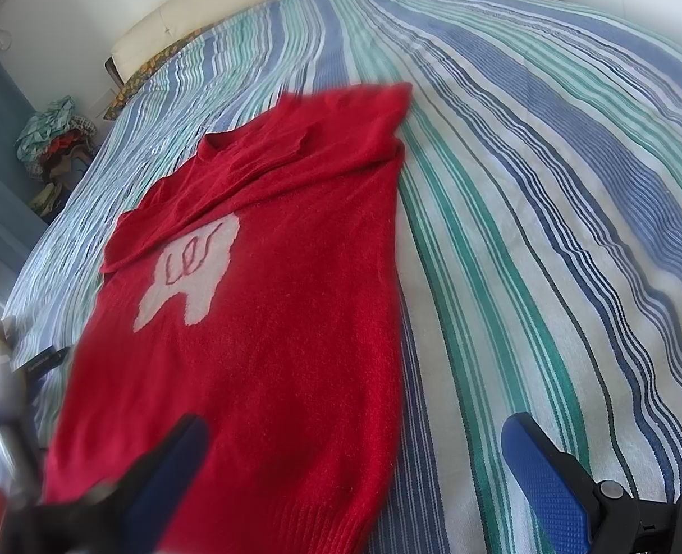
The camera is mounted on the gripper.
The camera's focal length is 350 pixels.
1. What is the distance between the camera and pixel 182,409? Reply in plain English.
Estimated at 17.6 cm.
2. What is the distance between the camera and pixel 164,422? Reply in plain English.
17.6 cm.
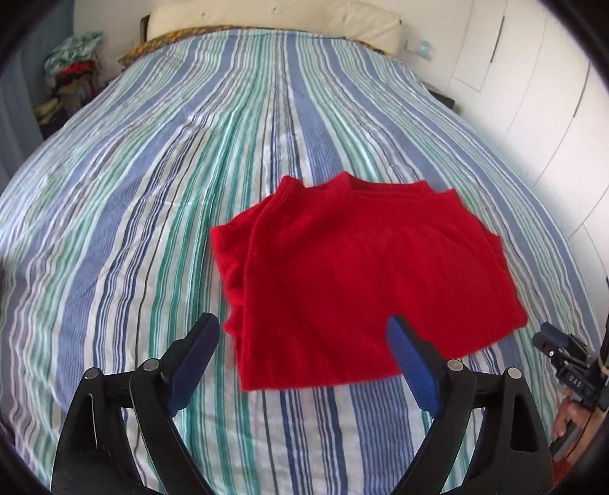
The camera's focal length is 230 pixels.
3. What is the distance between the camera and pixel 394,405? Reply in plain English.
Estimated at 16.1 cm.
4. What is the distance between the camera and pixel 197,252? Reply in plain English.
23.3 cm.
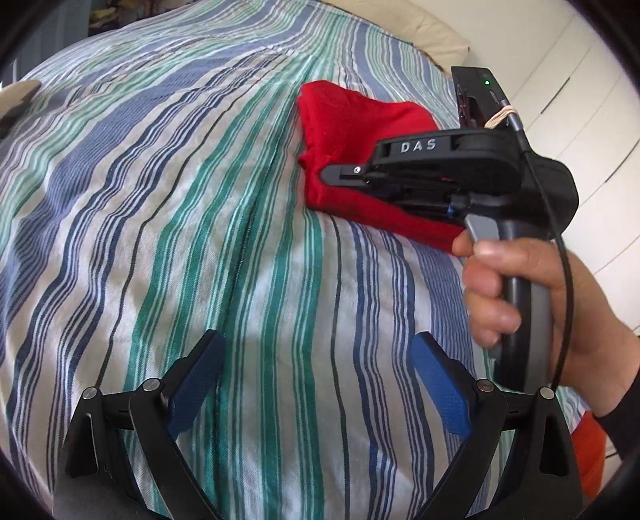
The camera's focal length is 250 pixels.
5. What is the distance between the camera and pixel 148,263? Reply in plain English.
Estimated at 11.3 cm.
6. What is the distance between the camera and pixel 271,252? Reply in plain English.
14.3 cm.
